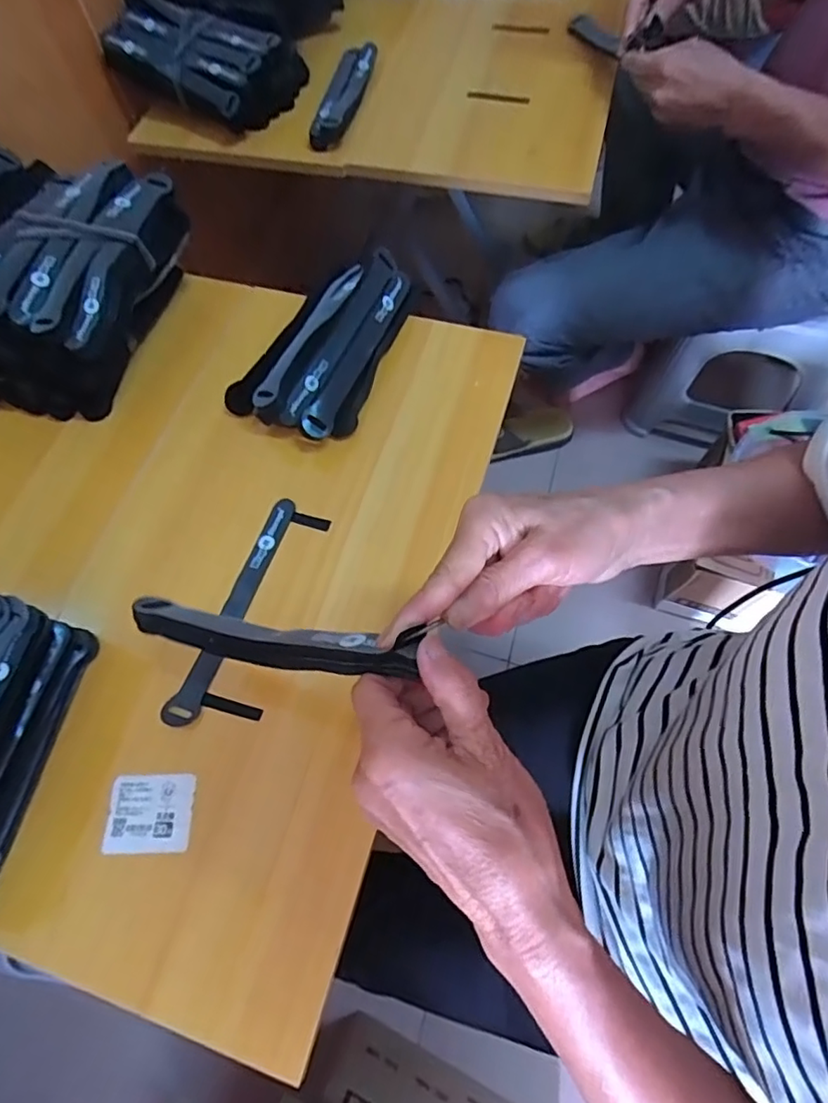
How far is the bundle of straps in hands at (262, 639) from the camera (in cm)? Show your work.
Edge pixels: (136, 625), (417, 654)
Actual size: about 14.8 cm
Size in pixels = sqrt((417 - 136)^2 + (654 - 625)^2) = 282 px
Focal length: about 560 px
Depth = focal length * actual size / size in pixels = 560 * 14.8 / 282 = 29.4 cm
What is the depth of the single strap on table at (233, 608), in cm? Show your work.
Edge pixels: (293, 502), (170, 727)
Actual size: about 20.6 cm
Size in pixels = sqrt((293 - 170)^2 + (727 - 502)^2) = 256 px
Depth = focal length * actual size / size in pixels = 560 * 20.6 / 256 = 45.1 cm
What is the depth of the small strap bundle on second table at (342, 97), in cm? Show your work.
Edge pixels: (369, 42), (318, 152)
Actual size: about 15.5 cm
Size in pixels = sqrt((369 - 318)^2 + (152 - 42)^2) = 121 px
Depth = focal length * actual size / size in pixels = 560 * 15.5 / 121 = 71.7 cm
